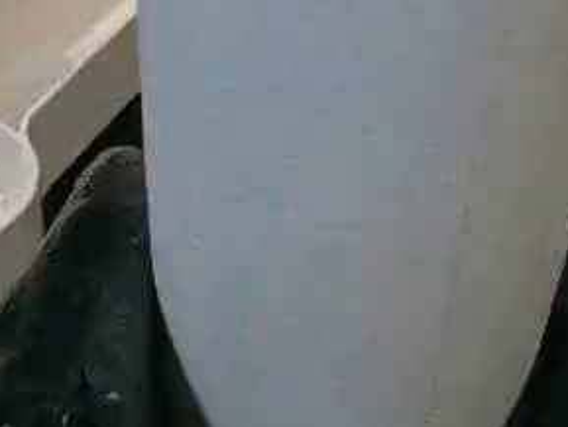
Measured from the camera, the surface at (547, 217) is 6.6 centimeters away.
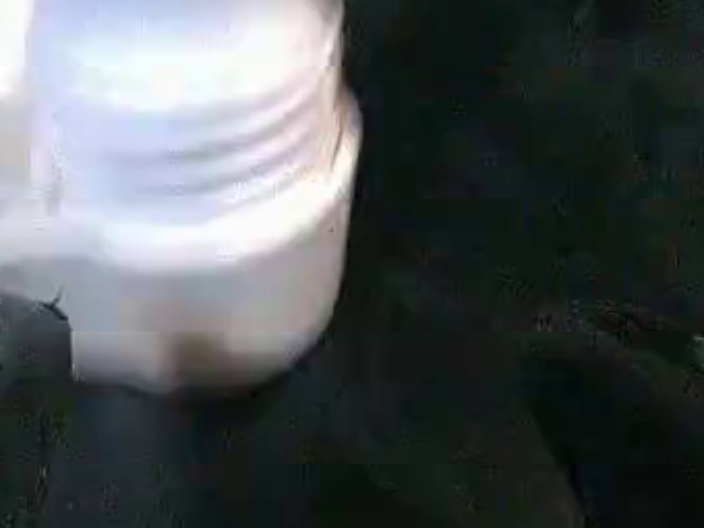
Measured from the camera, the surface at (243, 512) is 13.9 centimeters away.
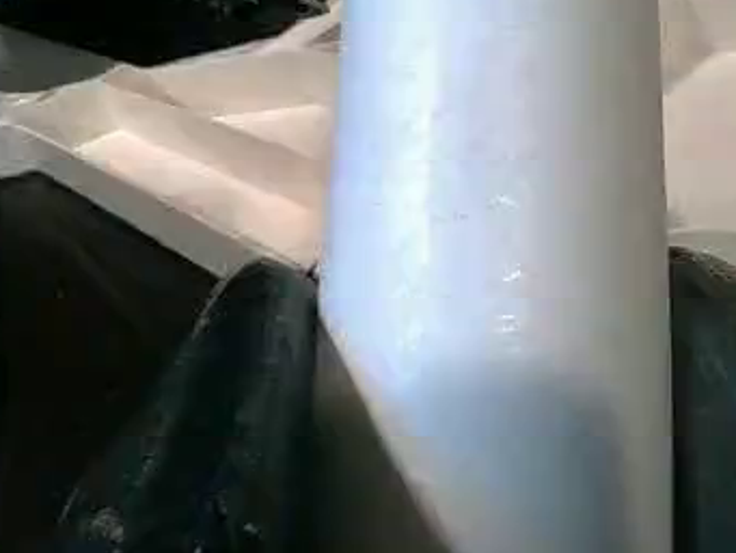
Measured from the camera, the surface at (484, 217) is 8.5 centimeters away.
